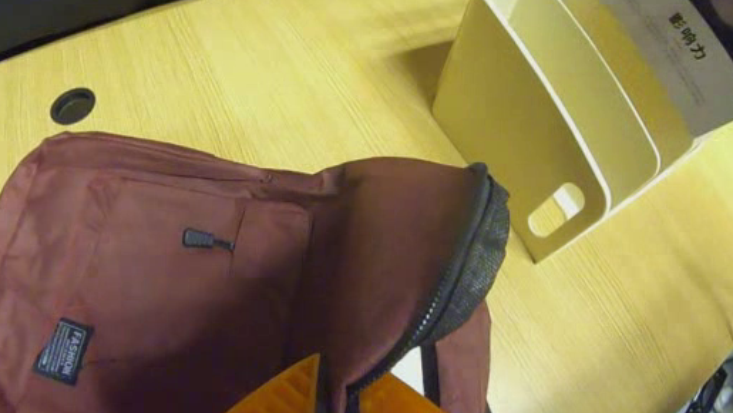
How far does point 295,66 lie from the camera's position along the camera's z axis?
0.24 metres

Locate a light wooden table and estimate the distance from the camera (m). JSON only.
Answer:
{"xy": [271, 47], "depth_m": 0.246}

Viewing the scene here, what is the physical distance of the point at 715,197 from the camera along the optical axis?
0.25 m

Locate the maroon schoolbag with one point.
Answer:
(125,305)

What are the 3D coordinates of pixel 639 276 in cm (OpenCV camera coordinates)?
(15.3, 4.6, 21.9)

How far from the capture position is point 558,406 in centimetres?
18.7

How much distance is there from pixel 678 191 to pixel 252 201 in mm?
258

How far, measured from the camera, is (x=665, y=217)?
9.27 inches

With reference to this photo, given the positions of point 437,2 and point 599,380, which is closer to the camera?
point 599,380

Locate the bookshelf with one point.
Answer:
(554, 104)

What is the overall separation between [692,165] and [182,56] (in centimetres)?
33.9

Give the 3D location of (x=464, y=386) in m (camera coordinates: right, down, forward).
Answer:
(0.045, 0.091, 0.187)

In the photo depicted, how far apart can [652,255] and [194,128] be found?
10.49 inches

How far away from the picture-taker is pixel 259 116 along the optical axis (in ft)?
0.75

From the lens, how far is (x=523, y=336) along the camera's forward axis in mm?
200

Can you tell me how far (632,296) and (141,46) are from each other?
32.7 centimetres

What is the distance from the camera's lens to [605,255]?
22.0 cm

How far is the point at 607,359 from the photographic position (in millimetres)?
199
